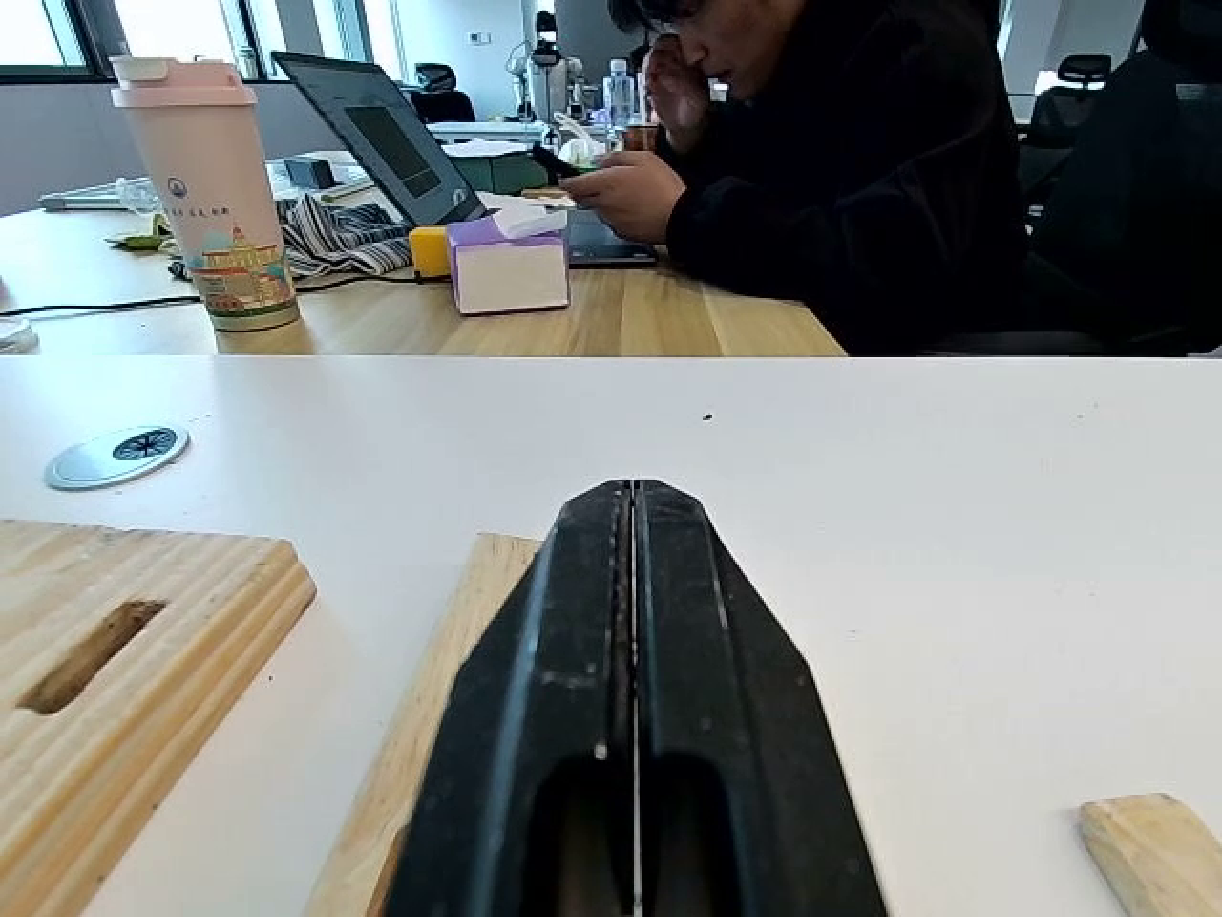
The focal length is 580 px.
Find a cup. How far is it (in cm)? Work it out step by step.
Pixel: (209, 193)
Opposite edges: (162, 208), (263, 164)
Size in the image = sqrt((263 - 162)^2 + (208 - 164)^2) = 110 px
True size ≈ 7.6 cm
Distance = focal length * true size / size in the image = 580 * 7.6 / 110 = 40.1 cm
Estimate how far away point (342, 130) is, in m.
0.595
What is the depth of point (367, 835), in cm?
13.0
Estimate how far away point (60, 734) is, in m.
0.134
